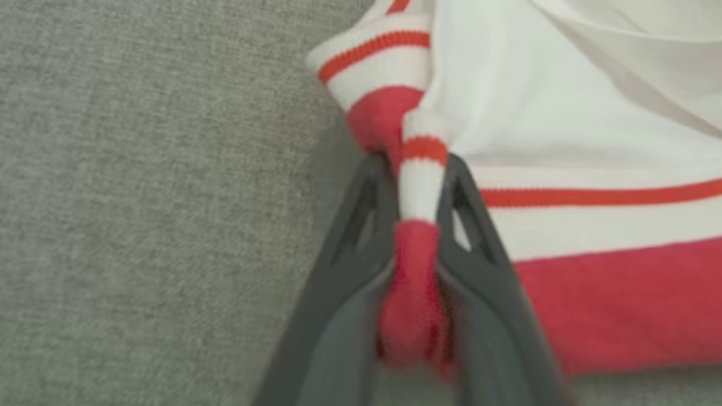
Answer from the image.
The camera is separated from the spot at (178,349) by 12.1 cm.
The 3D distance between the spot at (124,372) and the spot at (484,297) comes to 7.4 cm.
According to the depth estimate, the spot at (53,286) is 12.0 cm from the camera.
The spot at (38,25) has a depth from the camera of 14.1 cm.
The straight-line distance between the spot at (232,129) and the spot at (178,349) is 4.9 cm.
